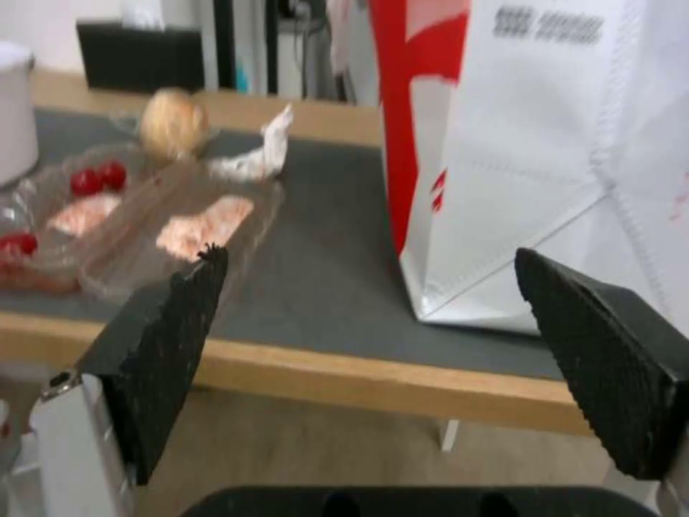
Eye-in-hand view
Estimate the real-world distance between the spot at pixel (402, 75) and the spot at pixel (304, 78). In meters, please. Reply in plain English.
The distance separating the spot at pixel (402, 75) and the spot at pixel (304, 78) is roughly 1.942 m.

Estimate the real-world distance between the spot at pixel (667, 339) and the spot at pixel (42, 183). In meters, please. Reply in plain English.
The distance separating the spot at pixel (667, 339) and the spot at pixel (42, 183) is roughly 0.429 m.

Estimate the real-world distance between the spot at pixel (184, 44) and the spot at pixel (205, 30). In meters, please. Reply in plain English.
The distance separating the spot at pixel (184, 44) and the spot at pixel (205, 30) is roughly 0.317 m.

Pick the farther one: the spot at pixel (205, 30) or the spot at pixel (667, 339). Reply in plain English.
Of the spot at pixel (205, 30) and the spot at pixel (667, 339), the one farther from the camera is the spot at pixel (205, 30).

please estimate depth for the spot at pixel (304, 78)
In meters, please. Reply in plain English.
The distance from the camera to the spot at pixel (304, 78) is 2.031 m.

what depth is the spot at pixel (402, 75) at
In meters, please. Reply in plain English.
Measured from the camera, the spot at pixel (402, 75) is 0.238 m away.

Is the spot at pixel (184, 44) less than 1.6 m from the camera? (Y/N)
Y

